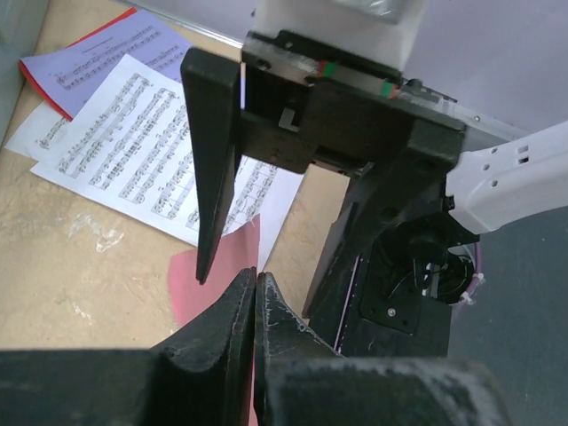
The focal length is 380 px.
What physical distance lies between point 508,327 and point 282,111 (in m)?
0.45

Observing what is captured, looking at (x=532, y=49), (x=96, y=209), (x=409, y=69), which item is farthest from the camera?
(x=409, y=69)

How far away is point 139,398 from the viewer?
3.1 cm

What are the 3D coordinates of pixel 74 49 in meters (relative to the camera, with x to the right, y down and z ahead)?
(-0.291, -0.227, 0.522)

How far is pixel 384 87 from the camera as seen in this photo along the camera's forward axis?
0.464ft

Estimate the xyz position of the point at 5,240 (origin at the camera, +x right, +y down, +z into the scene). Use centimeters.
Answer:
(-30.2, 3.0, 40.5)

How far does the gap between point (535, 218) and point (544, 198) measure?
0.968 ft

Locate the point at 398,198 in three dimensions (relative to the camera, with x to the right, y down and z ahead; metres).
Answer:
(0.048, -0.006, 0.162)

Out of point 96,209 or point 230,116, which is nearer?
point 230,116

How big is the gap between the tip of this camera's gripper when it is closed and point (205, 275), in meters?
0.07

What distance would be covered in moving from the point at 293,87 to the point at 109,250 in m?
0.34

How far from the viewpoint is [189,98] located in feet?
0.48

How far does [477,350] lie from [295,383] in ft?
1.65

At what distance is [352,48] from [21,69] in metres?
0.49

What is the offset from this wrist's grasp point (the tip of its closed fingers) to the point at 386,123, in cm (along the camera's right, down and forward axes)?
(5.0, -6.0, 0.1)

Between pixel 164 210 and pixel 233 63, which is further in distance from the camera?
pixel 164 210

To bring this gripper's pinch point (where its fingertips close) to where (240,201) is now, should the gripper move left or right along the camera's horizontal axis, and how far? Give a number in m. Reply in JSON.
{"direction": "left", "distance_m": 0.043}

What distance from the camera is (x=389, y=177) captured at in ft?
0.51

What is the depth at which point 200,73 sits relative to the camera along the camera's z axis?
0.450ft

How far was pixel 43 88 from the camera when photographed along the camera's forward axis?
476 mm

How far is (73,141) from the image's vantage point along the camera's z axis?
0.47m

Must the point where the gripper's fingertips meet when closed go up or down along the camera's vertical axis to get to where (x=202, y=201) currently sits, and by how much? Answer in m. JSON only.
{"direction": "up", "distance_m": 0.030}

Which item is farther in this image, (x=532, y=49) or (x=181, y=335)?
(x=532, y=49)

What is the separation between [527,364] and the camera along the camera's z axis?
0.46m

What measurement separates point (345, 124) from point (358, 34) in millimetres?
36

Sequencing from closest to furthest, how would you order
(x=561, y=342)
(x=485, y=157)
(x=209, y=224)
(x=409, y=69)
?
1. (x=209, y=224)
2. (x=485, y=157)
3. (x=561, y=342)
4. (x=409, y=69)

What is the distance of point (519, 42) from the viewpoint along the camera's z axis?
516 mm
